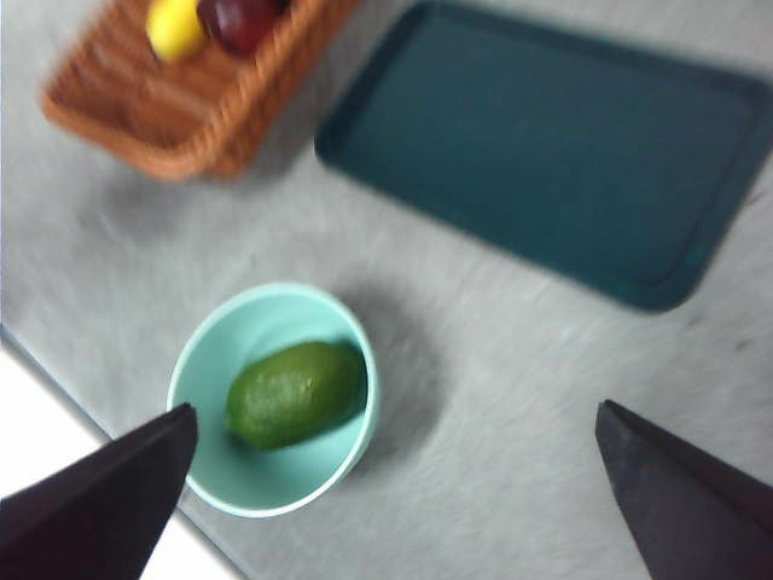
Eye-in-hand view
**Question:** how much do we shift the wrist sideways to center the fingers on the dull dark-green rounded avocado seen at <296, 392>
A) right: 0.053 m
B) left: 0.053 m
**Answer:** B

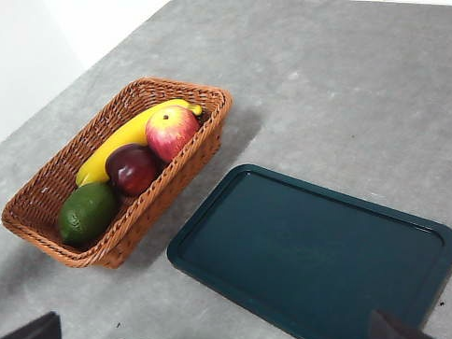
**Question:** how much do we shift the wrist sideways to center the fingers on the avocado seen at <87, 213>
A) right: 0.149 m
B) left: 0.149 m
**Answer:** B

